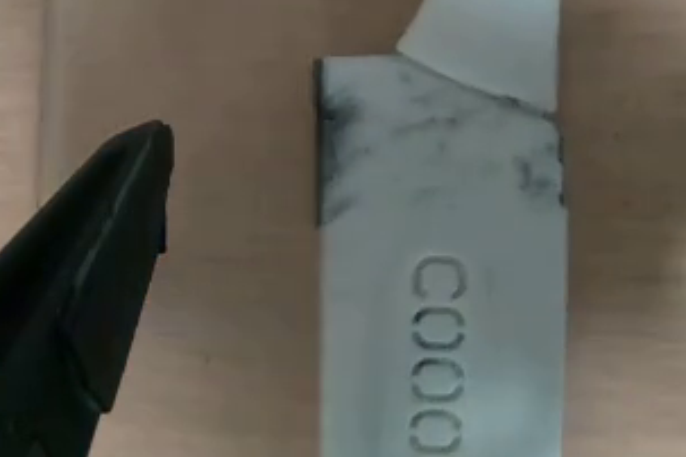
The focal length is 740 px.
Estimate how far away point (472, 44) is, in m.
0.142
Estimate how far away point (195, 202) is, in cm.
15.3
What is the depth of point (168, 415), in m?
0.150
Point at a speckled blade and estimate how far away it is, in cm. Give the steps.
Location: (442, 202)
Endpoints: (322, 307), (564, 305)
Size in the image = √((564 − 322)² + (307 − 305)²) = 242 px
True size ≈ 4.6 cm
Distance from the camera = focal length × true size / size in the image = 740 × 4.6 / 242 = 14.1 cm
